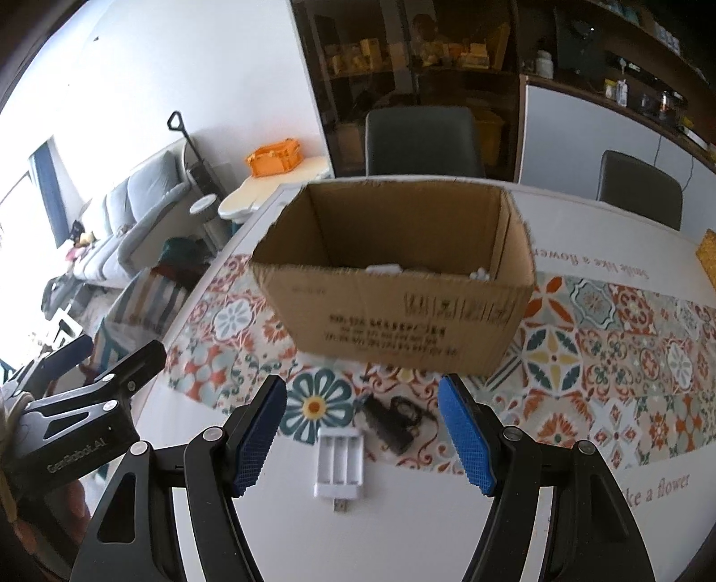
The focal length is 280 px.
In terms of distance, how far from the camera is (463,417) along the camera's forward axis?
8.6 centimetres

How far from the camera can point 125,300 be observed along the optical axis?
0.403 m

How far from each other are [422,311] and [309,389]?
17.5cm

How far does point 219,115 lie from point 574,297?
2.070 meters

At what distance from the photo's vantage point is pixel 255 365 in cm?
34.5

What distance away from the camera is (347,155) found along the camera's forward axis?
121.5 centimetres

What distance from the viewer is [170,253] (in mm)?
482

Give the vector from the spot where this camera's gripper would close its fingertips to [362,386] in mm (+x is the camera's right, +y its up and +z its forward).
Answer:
(-1, -51, 175)

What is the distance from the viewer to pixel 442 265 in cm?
35.3

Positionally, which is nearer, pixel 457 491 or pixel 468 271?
pixel 457 491

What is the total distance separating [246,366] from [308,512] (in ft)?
0.677

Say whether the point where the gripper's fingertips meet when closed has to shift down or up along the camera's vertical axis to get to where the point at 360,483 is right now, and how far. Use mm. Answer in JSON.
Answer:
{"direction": "down", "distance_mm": 130}

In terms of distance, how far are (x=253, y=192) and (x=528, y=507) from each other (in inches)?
61.72

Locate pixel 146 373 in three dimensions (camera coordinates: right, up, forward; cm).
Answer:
(-12.0, -3.6, 11.6)

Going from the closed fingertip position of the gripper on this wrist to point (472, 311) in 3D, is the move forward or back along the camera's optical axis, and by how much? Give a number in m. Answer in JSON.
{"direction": "forward", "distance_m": 0.065}

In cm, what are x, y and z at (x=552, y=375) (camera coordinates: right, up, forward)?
(22.5, -7.9, 26.2)

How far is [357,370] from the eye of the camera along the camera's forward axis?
318 mm

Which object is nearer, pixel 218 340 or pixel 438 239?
pixel 438 239

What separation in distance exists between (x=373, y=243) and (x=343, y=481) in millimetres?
284

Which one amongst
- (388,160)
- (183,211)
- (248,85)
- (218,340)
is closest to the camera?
(218,340)

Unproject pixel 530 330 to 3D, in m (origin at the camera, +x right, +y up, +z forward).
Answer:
(0.216, -0.028, 0.306)

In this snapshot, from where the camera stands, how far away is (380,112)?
29.40 inches

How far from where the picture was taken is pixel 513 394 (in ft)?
0.862

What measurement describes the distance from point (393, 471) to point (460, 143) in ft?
2.971

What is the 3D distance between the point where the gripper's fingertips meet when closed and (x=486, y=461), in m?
0.073

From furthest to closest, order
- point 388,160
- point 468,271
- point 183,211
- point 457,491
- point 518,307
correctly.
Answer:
point 183,211 → point 388,160 → point 468,271 → point 457,491 → point 518,307

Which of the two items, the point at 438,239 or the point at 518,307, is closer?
the point at 518,307
